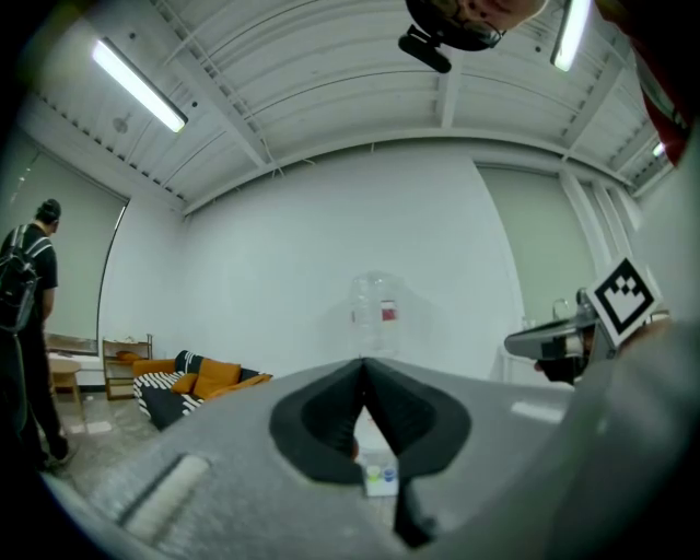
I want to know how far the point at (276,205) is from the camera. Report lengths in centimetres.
158.1 centimetres.
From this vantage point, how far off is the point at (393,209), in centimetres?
127.7 centimetres.
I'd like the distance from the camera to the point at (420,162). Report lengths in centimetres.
134.3 centimetres.
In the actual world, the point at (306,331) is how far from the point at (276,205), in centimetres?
134.1 centimetres.
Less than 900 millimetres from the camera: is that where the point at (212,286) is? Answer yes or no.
No.
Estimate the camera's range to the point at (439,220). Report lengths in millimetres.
1175 millimetres.
